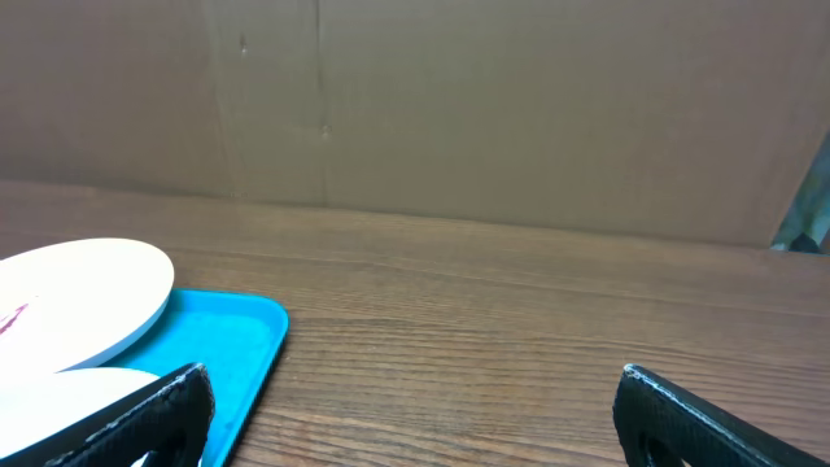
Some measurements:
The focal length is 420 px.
Which border of the image, right or left, is nearer to the turquoise tray near (221, 330)? -> Left
For someone standing behind the camera and looking the same way, is the plate near (84, 287) to their right or left? -> Left
Where would you grab the plate near (84, 287), its left or right side, to pull it out toward the nearest side edge of the image? -> Left
